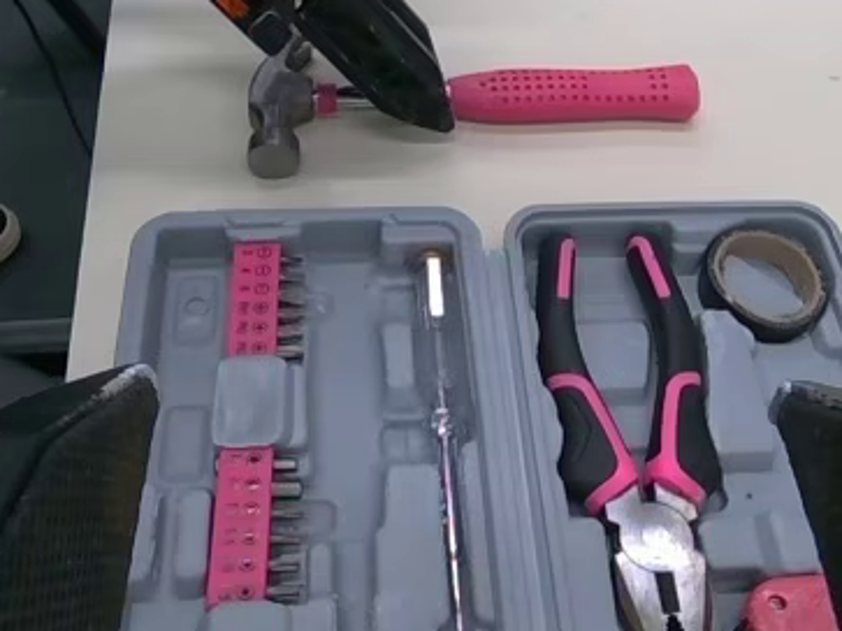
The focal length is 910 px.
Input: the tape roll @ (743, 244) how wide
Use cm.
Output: 4.3
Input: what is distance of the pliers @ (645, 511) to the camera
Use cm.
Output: 26.1
